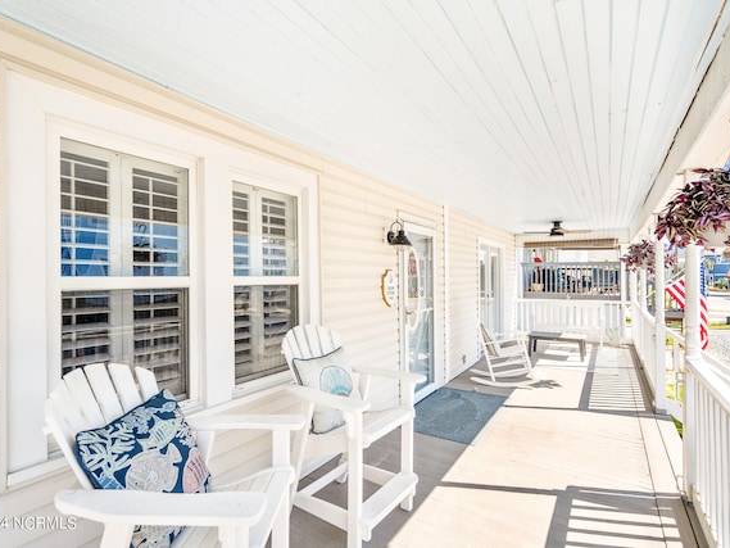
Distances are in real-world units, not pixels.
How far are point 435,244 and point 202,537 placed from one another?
4.07m

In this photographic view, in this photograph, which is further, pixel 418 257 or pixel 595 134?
pixel 418 257

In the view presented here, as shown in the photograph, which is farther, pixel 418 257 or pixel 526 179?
pixel 418 257

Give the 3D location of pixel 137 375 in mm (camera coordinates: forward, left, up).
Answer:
(1711, 972, -434)

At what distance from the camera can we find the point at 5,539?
1468mm

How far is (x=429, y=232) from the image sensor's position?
4.78 meters

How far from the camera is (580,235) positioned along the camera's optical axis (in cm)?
872

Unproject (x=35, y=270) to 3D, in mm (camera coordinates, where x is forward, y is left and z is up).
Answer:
(1547, 1271, 15)

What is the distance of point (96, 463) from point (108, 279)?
0.84 metres

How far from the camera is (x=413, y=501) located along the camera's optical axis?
8.34 feet

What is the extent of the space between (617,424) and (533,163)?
8.57ft

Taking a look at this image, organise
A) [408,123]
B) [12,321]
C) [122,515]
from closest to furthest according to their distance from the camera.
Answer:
[122,515], [12,321], [408,123]

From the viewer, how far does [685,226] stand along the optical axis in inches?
71.4

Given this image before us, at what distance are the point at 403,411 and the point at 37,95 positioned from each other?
93.6 inches

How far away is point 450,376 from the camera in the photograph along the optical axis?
17.9 feet

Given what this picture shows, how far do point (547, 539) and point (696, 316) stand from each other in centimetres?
175

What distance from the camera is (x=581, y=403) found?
4343mm

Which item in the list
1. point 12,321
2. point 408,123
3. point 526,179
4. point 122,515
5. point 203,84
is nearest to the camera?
point 122,515

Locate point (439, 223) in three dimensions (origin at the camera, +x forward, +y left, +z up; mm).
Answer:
(5073, -963, 646)

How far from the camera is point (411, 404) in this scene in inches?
102

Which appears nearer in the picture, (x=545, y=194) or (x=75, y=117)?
(x=75, y=117)

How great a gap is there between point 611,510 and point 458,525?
3.20 feet

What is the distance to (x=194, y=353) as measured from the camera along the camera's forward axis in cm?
218
